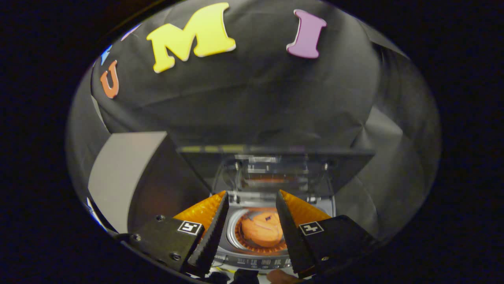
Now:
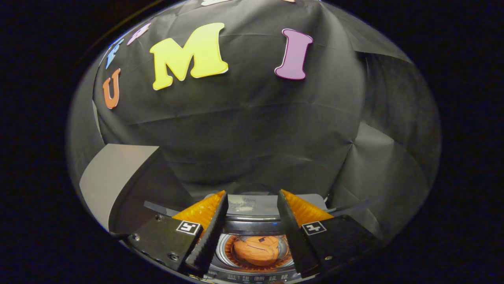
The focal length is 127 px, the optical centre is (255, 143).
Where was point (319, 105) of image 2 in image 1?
[331, 84]
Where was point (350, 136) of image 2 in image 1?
[361, 119]
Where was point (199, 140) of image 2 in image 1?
[207, 117]
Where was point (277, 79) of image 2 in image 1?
[289, 57]
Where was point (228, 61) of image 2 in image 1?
[235, 38]
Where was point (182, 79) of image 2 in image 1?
[185, 59]
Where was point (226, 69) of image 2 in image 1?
[233, 46]
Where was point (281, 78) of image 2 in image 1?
[293, 55]
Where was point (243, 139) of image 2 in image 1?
[253, 115]
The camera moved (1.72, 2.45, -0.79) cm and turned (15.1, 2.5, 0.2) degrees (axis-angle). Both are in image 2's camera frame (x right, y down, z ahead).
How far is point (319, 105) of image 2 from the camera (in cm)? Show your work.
In image 1: (331, 84)
Lens distortion: too large to triangulate
Estimated depth: about 46.5 cm
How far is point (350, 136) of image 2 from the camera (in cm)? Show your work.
In image 1: (361, 119)
Lens distortion: too large to triangulate
Estimated depth: about 44.1 cm
